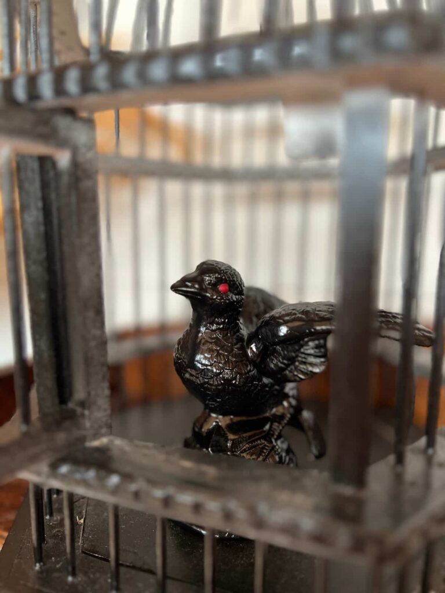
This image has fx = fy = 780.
**How much is the distance from the black bird figurine near (254,363) to the cage frame corner post near (357,280)?**
Straight line: 11.2 cm.

**How much distance separates the camera from the cage frame corner post near (357,280)?**
It's roughly 23.7 cm from the lens.

**Let me know the length of the cage frame corner post near (357,280).**
It's about 12.0 cm long.

**Does the black bird figurine fit in 20 cm of space side to side? (yes/no)**
Yes

**Tell me the distance from the viewpoint to the black bird figurine.**
Roughly 34.0 cm from the viewpoint.

**How wide is the cage frame corner post near (357,280), so I know how far to open the claw?**
Somewhere near 1.1 cm.

